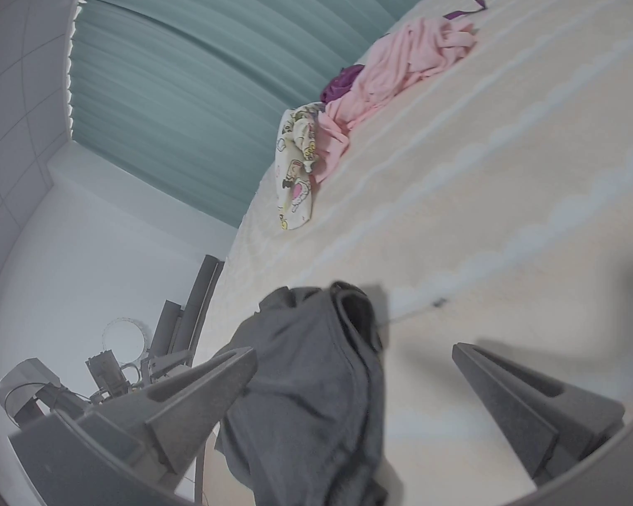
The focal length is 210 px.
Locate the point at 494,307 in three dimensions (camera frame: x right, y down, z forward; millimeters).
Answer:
(87, 28, 84)

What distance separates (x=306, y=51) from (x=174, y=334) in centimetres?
257.3

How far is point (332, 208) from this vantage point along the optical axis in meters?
0.287

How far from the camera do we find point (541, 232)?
0.072 metres

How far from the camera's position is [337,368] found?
0.449 feet

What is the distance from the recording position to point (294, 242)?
0.350 meters

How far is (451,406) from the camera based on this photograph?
0.265 ft

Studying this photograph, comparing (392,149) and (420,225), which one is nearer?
(420,225)

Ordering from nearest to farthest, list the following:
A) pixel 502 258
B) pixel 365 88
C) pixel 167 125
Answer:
1. pixel 502 258
2. pixel 365 88
3. pixel 167 125

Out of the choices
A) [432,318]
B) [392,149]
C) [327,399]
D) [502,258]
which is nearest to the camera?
[502,258]

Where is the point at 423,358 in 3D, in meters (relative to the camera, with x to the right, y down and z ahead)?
(0.059, 0.061, 0.106)

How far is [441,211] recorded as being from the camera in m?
0.133

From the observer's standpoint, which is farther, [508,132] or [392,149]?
[392,149]

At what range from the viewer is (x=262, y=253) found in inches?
19.74

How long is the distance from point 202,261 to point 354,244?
8.236 ft

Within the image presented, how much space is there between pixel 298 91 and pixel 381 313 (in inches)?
64.05

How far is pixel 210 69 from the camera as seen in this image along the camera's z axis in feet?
3.819

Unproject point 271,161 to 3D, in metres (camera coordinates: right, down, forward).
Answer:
(-0.406, -0.793, 1.791)

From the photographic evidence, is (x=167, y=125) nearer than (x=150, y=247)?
Yes

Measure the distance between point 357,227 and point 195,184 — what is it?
242.6 centimetres

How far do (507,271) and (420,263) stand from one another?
5.7cm

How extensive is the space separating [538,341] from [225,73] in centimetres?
187.9

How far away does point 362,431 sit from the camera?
0.109 meters
